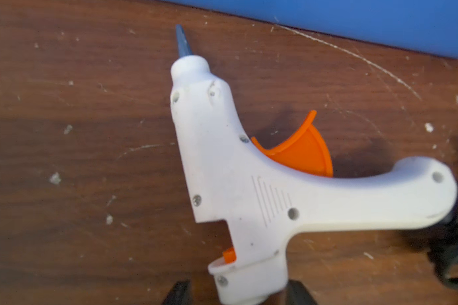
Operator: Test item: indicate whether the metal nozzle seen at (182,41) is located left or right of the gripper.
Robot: Left.
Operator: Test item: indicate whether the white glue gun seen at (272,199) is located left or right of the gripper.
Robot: Right.
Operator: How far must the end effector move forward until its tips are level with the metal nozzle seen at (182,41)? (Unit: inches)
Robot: About 2.8 inches.
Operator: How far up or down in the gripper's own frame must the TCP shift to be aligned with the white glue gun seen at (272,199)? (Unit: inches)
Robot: 1.5 inches up.
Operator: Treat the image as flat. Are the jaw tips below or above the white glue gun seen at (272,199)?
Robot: Below.
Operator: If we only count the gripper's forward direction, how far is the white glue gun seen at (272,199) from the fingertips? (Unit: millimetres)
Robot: About 5 millimetres.
